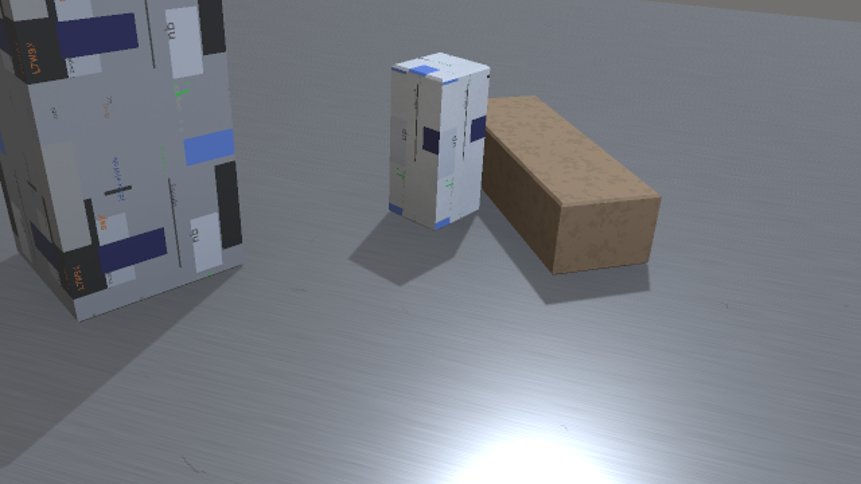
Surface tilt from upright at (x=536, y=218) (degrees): 0°
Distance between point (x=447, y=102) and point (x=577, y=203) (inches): 2.0 inches
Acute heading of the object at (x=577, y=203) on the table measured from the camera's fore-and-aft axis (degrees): 18°
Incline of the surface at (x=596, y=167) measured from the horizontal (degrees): 0°
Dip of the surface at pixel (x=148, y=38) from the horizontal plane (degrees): 90°
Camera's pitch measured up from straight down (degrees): 61°
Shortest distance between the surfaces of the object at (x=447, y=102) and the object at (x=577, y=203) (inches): 0.3 inches
